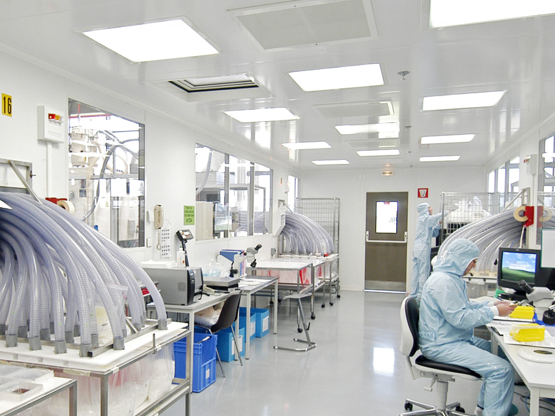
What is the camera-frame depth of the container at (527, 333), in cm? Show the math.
Edge pixels: (509, 333), (545, 332)
True size parallel to the image plane ≈ 22.8 cm
Size in the image = sqrt((545 - 509)^2 + (333 - 332)^2) = 36 px
Focal length ≈ 520 px
Distance = focal length * true size / size in the image = 520 * 22.8 / 36 = 329.3 cm
